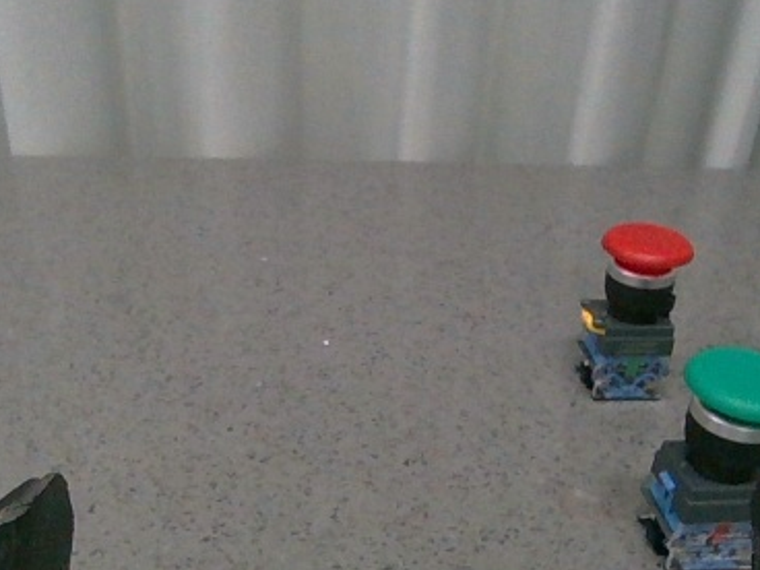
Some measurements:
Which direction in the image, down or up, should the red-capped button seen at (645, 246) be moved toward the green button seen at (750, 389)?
Down.
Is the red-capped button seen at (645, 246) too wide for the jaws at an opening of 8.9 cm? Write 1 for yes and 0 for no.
0
